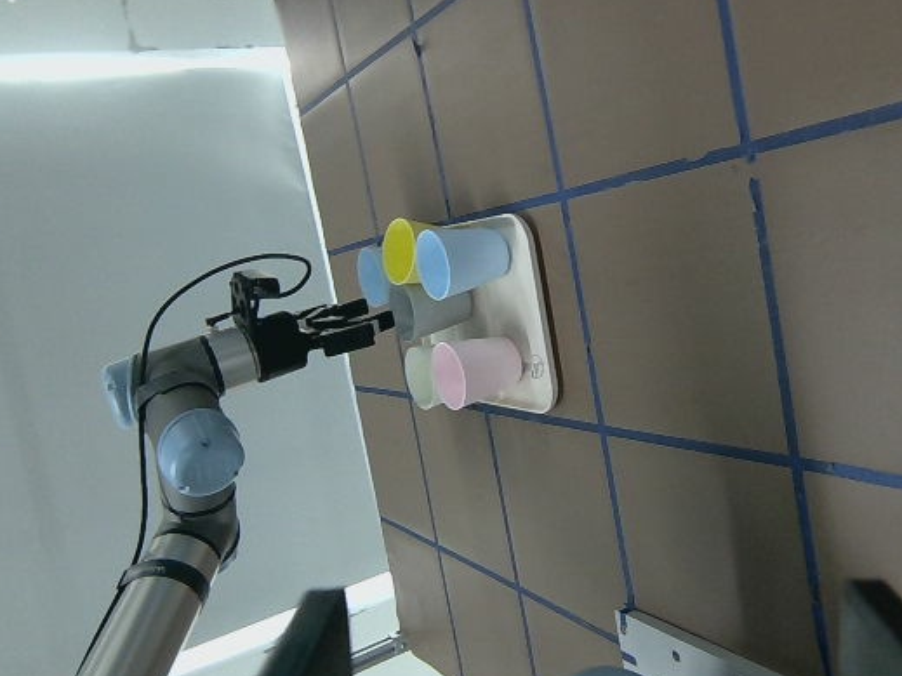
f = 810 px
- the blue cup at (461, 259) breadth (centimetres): 7
